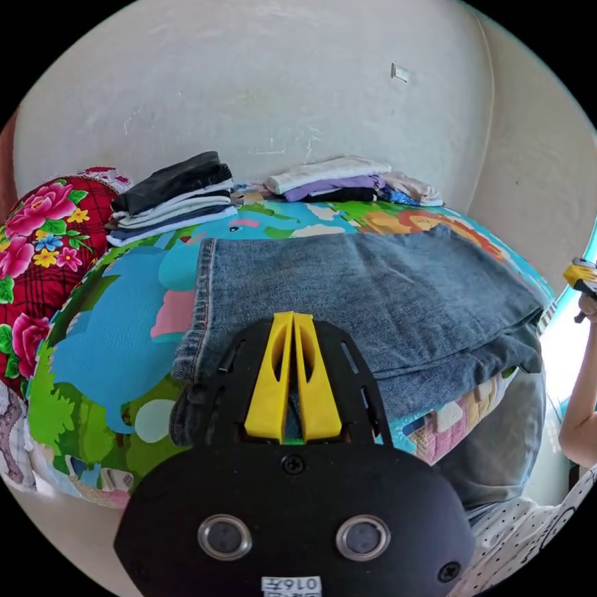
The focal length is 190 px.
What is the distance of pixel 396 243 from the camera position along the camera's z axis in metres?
0.373

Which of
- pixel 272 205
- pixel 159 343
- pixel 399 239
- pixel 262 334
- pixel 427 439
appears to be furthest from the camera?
pixel 272 205

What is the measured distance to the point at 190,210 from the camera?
48.1 cm

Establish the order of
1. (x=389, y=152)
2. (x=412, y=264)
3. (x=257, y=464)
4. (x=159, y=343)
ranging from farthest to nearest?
(x=389, y=152), (x=412, y=264), (x=159, y=343), (x=257, y=464)

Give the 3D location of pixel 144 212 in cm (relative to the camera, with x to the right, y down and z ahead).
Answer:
(-43.2, -25.1, 42.1)

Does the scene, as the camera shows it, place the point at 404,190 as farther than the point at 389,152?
No

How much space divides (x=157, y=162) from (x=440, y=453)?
1303 mm

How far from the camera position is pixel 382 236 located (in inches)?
15.08

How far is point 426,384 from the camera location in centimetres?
16.3

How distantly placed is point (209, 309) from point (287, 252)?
0.143 metres

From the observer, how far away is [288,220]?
536 millimetres

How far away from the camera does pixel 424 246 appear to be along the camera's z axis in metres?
0.388

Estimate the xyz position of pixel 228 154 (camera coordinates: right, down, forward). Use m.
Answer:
(-0.329, -0.689, 0.758)

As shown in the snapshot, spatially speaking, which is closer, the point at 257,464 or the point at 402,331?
the point at 257,464

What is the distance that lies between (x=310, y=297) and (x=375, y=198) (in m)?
0.735

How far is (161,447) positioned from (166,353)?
11.6 centimetres

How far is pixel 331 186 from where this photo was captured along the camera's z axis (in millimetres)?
662

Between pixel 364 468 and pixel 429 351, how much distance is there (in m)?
0.177

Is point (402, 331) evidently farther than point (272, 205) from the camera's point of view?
No

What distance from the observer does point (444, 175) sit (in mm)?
1084

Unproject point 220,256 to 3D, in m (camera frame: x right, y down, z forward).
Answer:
(-0.108, -0.059, 0.256)

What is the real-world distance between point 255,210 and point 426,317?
58.0 cm

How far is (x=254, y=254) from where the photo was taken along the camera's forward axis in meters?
0.276
